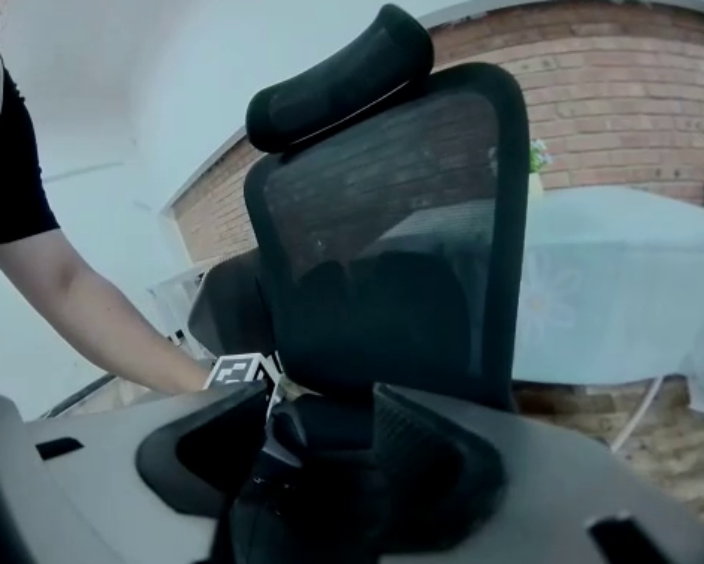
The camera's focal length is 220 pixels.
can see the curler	no
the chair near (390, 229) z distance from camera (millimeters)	315
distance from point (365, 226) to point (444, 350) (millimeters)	207
